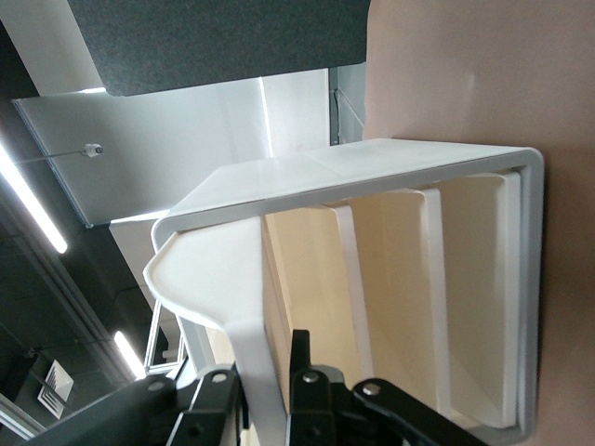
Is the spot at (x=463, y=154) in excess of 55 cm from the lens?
Nope
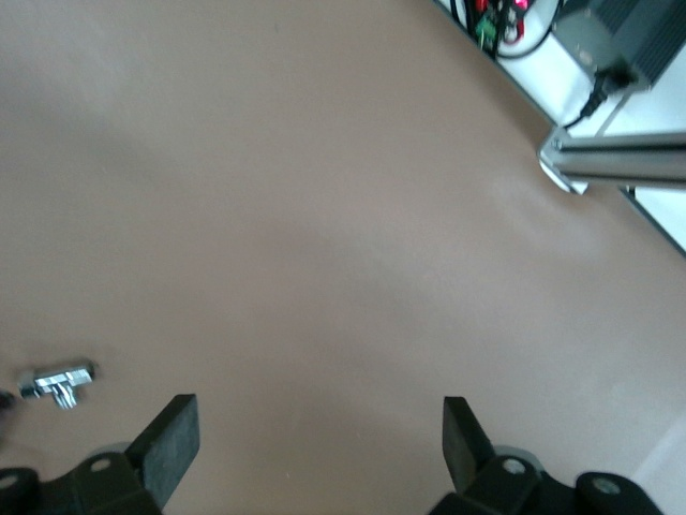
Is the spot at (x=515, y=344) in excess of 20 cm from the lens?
Yep
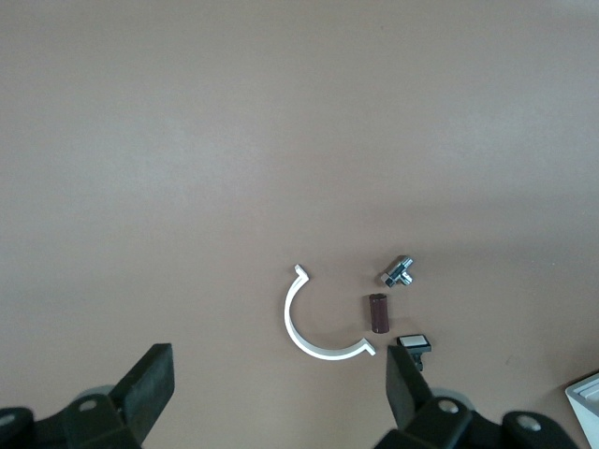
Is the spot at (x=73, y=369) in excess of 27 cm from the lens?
Yep
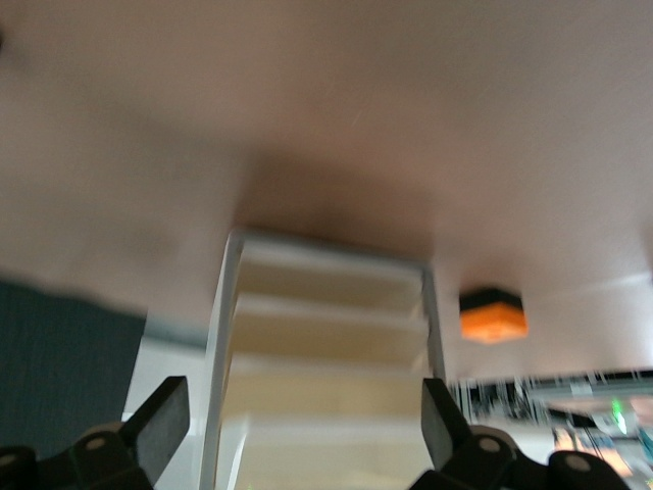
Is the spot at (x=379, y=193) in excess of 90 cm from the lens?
Nope
